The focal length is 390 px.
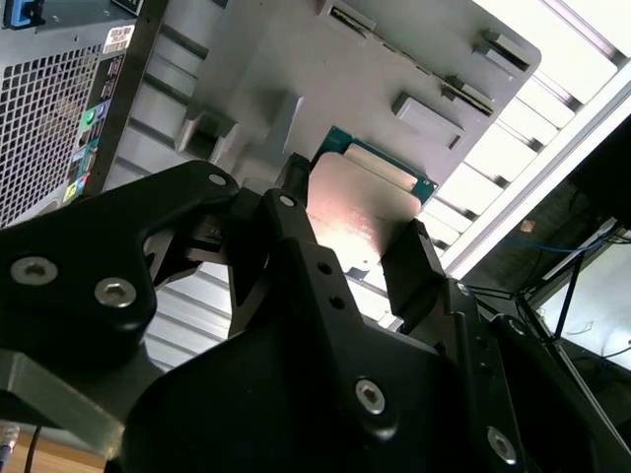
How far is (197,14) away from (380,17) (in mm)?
130

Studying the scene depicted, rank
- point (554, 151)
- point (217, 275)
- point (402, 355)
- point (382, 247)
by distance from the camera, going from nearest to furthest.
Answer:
point (402, 355), point (382, 247), point (554, 151), point (217, 275)

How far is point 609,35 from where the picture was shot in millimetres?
280

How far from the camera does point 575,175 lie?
1174 millimetres

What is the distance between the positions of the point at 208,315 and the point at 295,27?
306mm

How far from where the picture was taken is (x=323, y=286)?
0.082m

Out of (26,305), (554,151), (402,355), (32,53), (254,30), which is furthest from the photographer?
(554,151)

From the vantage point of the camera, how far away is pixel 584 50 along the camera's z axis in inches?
11.23

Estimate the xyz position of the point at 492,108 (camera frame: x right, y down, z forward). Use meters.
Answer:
(0.129, -0.091, 0.280)

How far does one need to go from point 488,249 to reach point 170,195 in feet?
1.161

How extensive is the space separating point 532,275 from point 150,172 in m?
1.454

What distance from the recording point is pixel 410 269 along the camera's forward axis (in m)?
0.138

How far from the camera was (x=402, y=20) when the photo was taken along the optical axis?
272 millimetres

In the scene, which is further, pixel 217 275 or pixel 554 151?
pixel 217 275

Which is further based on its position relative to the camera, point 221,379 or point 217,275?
point 217,275

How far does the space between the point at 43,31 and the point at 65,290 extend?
0.176 meters

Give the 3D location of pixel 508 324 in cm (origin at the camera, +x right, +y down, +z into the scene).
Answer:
(5.6, 2.6, 11.2)

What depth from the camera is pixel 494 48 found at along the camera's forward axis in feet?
0.866

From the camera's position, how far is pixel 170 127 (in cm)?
32.3

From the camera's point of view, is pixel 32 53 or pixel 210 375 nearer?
pixel 210 375

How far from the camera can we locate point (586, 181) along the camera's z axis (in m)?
1.132

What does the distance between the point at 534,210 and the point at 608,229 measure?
0.946 ft

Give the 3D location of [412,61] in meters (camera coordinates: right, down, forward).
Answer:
(0.071, -0.126, 0.283)
